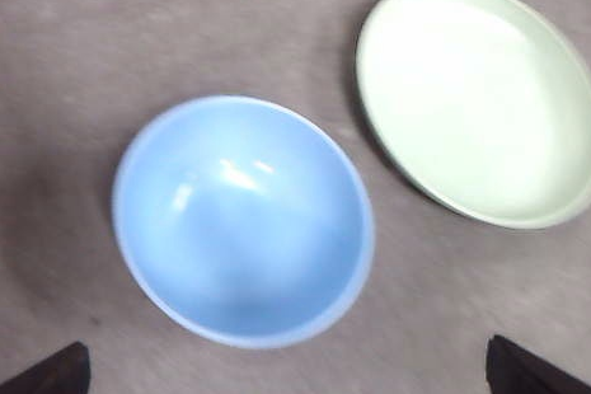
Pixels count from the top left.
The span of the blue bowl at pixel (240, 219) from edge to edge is fourteen centimetres.
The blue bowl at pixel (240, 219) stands five centimetres high.
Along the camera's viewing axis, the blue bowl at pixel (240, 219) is thirty-five centimetres out.
